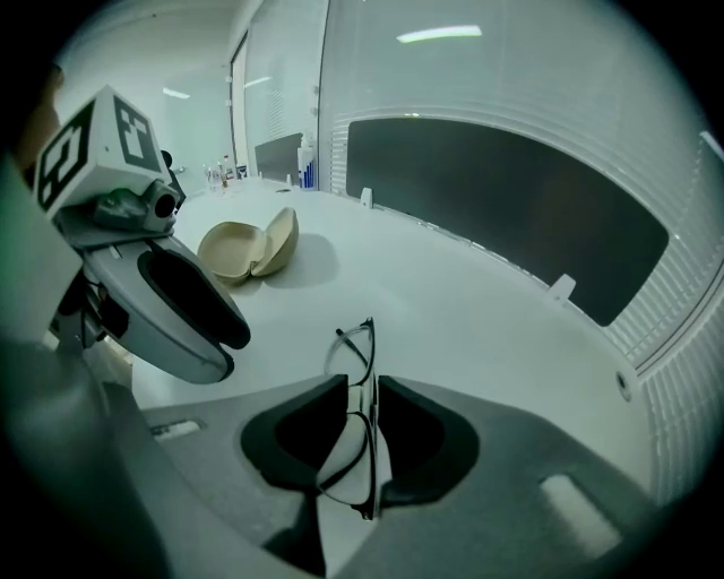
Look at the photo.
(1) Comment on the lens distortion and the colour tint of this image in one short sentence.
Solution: The image has strong fisheye distortion with dark corners and a cool, greenish tint.
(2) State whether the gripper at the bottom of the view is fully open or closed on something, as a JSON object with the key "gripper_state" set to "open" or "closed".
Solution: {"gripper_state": "closed"}
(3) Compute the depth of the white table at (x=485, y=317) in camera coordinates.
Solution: Looks like 19.0 cm.
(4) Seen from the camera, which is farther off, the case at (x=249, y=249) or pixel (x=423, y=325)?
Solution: The case at (x=249, y=249) is further away.
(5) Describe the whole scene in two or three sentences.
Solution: A gripper with black finger pads holds a pair of dark-framed glasses over a white table, where an open beige glasses case sits further back. A second gripper device with black-and-white square markers on a white cube is at the left. Behind the table are pale, glossy partitions with dark panels, and some bottles stand at the far end.
